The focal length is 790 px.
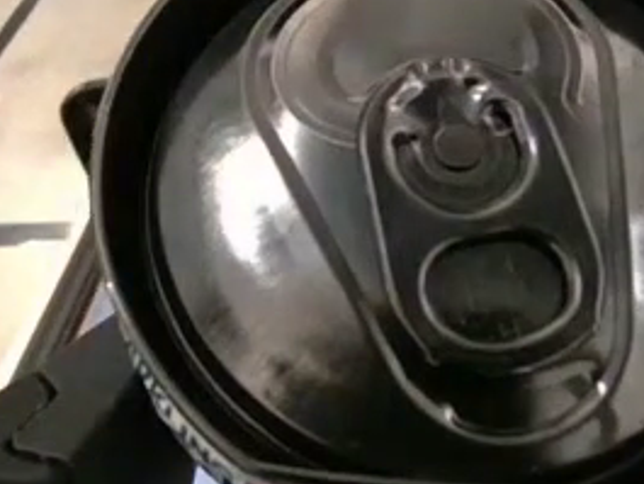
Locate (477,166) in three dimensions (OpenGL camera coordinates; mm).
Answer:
(15, 7, -74)

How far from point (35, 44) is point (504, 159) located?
258.9 centimetres

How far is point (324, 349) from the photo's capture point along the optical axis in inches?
2.86

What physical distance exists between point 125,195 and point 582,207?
44mm

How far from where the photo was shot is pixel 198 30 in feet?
0.27

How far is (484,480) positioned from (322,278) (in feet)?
0.07

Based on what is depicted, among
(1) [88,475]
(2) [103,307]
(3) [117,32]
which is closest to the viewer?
(1) [88,475]

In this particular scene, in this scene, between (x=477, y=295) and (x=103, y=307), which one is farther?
(x=103, y=307)

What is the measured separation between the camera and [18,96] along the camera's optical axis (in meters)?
2.24

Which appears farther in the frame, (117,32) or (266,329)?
(117,32)

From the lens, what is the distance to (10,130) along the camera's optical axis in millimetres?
2129

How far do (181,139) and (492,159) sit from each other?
0.03 metres

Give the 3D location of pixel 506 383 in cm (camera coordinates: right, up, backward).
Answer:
(1.6, -1.2, -7.0)

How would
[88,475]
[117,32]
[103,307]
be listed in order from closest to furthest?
[88,475] → [103,307] → [117,32]

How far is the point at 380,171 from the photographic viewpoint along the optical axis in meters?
0.07

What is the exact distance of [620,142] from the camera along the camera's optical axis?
7.6cm

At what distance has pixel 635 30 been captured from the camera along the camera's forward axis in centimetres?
8.0

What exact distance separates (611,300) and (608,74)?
2.3cm

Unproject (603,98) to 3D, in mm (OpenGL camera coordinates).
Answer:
(28, 14, -77)

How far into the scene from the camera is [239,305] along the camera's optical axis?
75 mm

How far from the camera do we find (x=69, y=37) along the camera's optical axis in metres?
2.41
